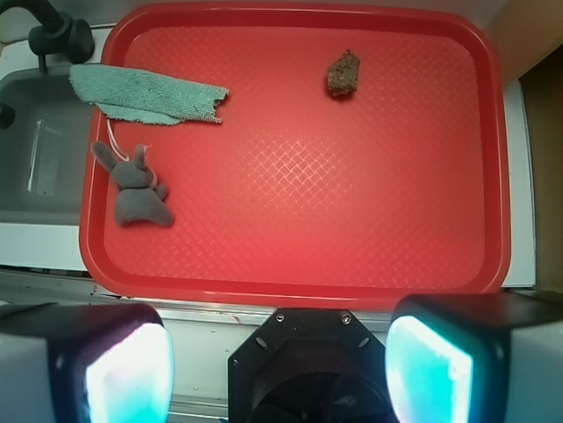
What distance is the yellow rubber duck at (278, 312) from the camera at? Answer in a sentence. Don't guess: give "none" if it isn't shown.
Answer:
none
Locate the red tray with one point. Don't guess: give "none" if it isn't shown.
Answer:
(292, 287)
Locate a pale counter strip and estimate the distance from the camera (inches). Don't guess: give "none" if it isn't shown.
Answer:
(222, 314), 11.0 inches
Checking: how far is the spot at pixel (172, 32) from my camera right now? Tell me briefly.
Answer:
12.2 inches, roughly.
